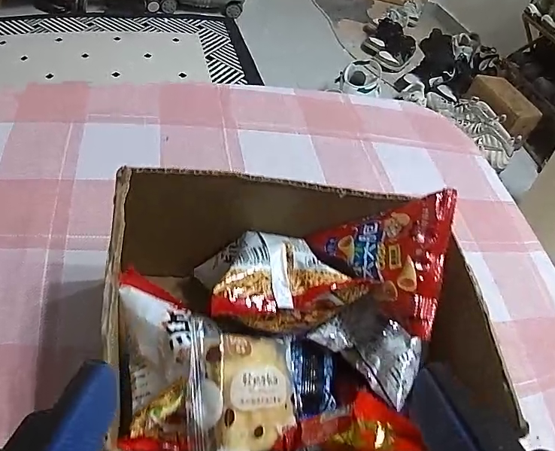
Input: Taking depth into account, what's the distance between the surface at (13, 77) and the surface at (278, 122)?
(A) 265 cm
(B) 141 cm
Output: (B)
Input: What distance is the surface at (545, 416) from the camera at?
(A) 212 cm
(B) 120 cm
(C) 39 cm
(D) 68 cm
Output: (C)
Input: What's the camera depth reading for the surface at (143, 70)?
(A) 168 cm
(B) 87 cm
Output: (A)
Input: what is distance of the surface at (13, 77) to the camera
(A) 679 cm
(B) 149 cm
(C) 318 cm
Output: (B)
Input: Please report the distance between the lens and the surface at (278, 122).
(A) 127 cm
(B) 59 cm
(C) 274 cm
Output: (B)
